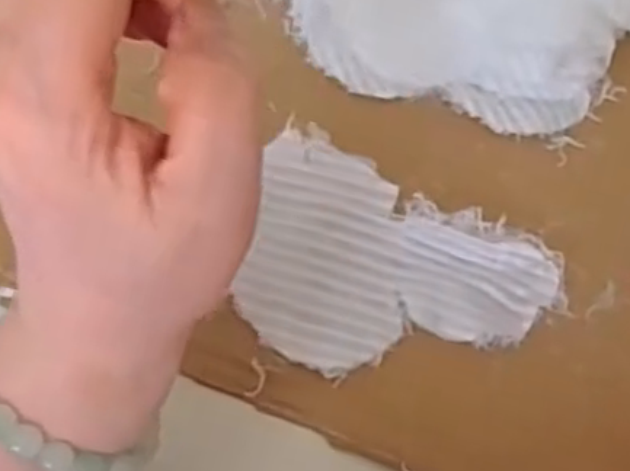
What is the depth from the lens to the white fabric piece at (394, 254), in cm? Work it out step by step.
Edges: (263, 161), (560, 302)
Actual size across the view ≈ 13.8 cm
Size in the image = sqrt((560 - 263)^2 + (302 - 161)^2) = 329 px
Focal length ≈ 930 px
Distance = focal length * actual size / size in the image = 930 * 13.8 / 329 = 39.0 cm
